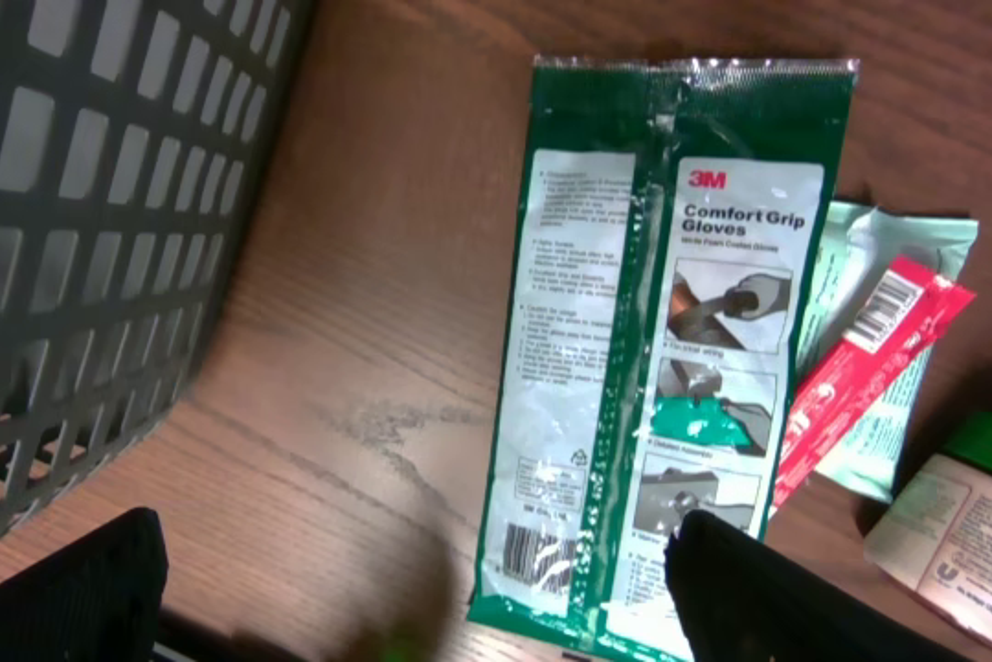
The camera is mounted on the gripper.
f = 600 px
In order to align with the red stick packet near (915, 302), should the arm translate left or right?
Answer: Right
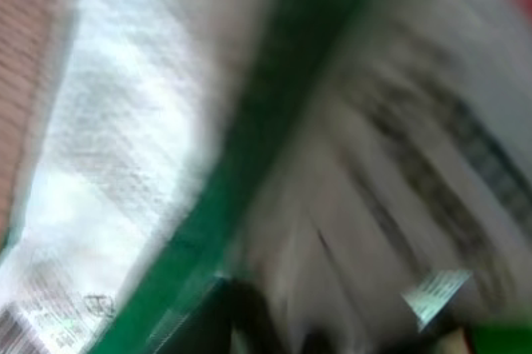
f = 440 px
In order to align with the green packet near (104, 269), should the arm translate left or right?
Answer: Left
